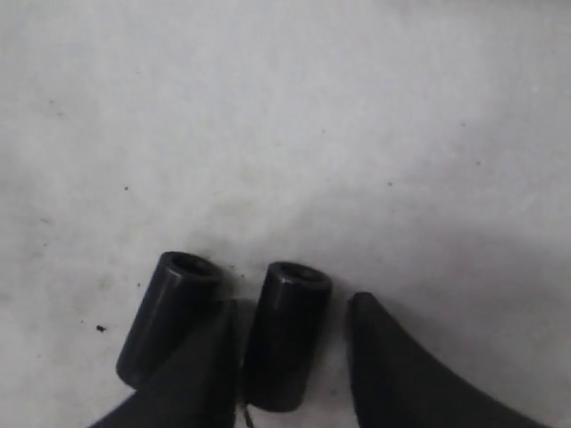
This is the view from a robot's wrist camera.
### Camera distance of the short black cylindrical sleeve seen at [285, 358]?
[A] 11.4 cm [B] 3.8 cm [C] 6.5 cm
A

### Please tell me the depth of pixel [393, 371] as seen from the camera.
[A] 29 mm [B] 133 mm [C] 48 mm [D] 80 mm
D

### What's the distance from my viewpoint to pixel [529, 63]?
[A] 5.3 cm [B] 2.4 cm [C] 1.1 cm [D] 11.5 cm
D

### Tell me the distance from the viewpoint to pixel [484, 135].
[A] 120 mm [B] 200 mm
A

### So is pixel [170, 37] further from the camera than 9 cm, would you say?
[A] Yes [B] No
A

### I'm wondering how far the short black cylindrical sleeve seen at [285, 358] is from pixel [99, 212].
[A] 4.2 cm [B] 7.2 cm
B

